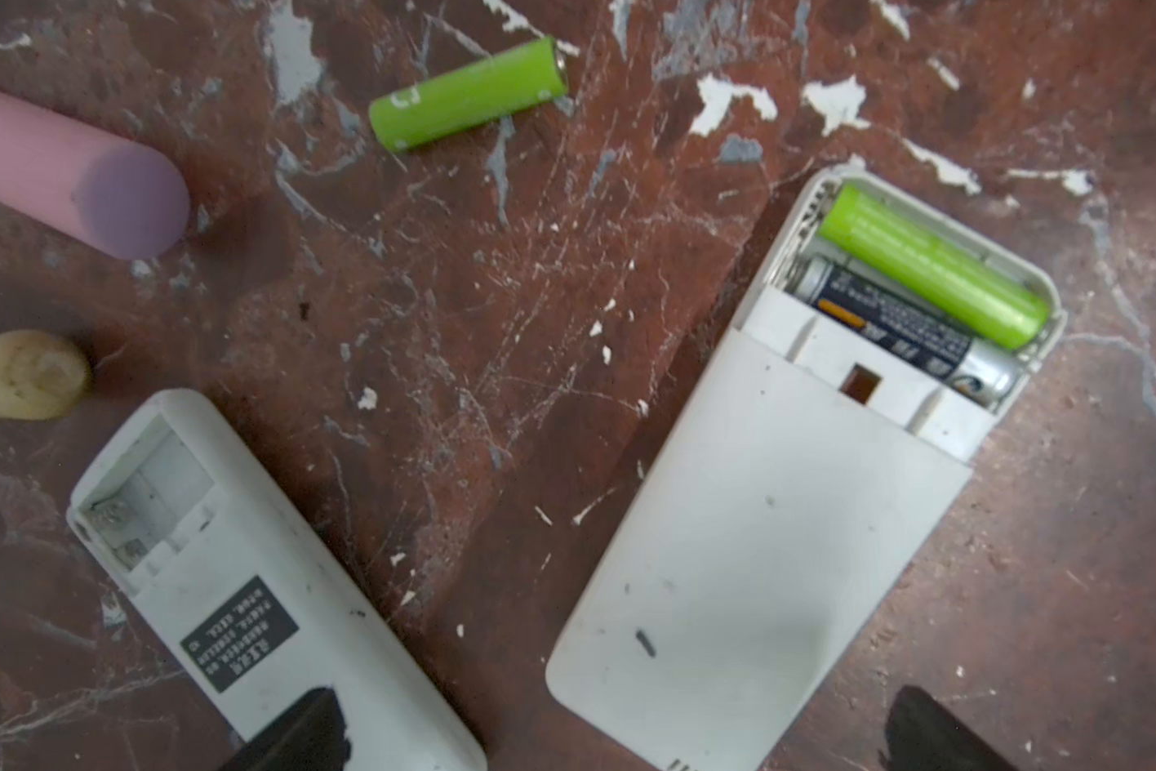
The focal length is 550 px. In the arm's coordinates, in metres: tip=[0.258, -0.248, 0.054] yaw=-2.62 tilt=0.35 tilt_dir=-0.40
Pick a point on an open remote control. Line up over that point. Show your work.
Open remote control: pixel (753, 566)
Going straight down, the gripper lands at: (640, 626)
Error right in the image ≈ 0.024 m
Error up in the image ≈ 0.016 m
Image right, in the arm's axes = (cos(yaw), sin(yaw)) = (cos(-2.62), sin(-2.62)) = (-0.867, -0.498)
Image up, in the arm's axes = (-sin(yaw), cos(yaw)) = (0.498, -0.867)
Move = error right × image right + error up × image up = 0.024 × (-0.867, -0.498) + 0.016 × (0.498, -0.867) = (-0.013, -0.026) m
Goal = tip + move = (0.258, -0.248) + (-0.013, -0.026) = (0.245, -0.274) m
Length of the move = √((-0.013)² + (-0.026)²) = 0.029 m
Lined up already (within 0.02 m)? 0.029 ≥ 0.02, so no
